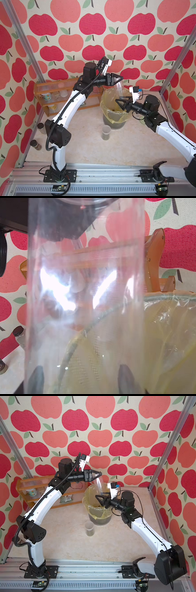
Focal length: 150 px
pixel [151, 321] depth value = 8.9 inches
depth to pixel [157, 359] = 9.9 inches
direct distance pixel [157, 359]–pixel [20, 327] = 21.4 inches
